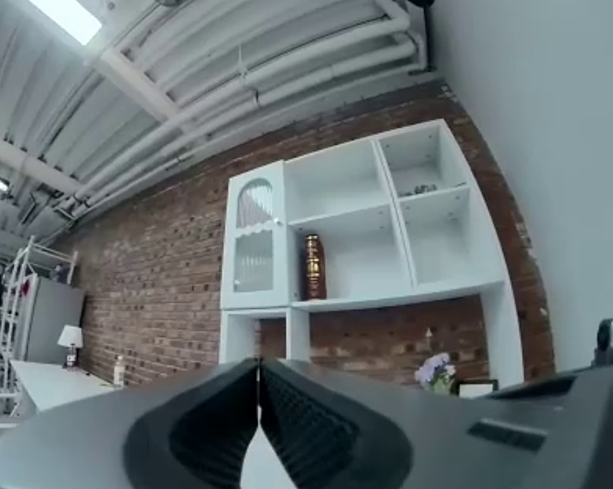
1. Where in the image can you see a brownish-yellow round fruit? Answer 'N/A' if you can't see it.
N/A
2. At which pixel can you see a white shelf, and how far away, in mm? Answer 'N/A' if you can't see it.
(x=371, y=299), 748 mm
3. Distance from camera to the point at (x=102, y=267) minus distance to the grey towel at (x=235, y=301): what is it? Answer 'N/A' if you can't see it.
N/A
